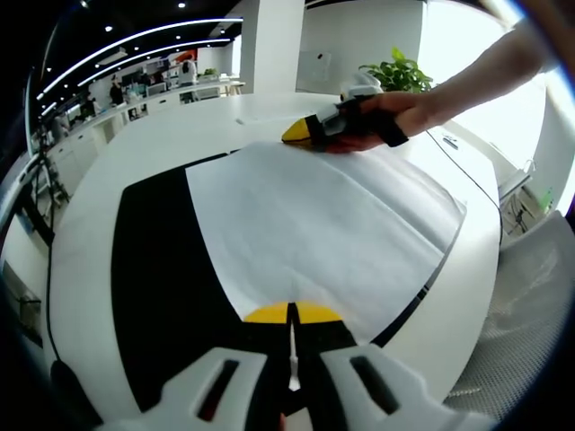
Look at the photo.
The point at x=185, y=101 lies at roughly 3.084 m from the camera.
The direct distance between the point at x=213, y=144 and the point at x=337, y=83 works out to 3.110 m.
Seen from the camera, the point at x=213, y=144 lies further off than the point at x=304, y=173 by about 0.078 m.
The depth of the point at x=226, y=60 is 4.607 m.
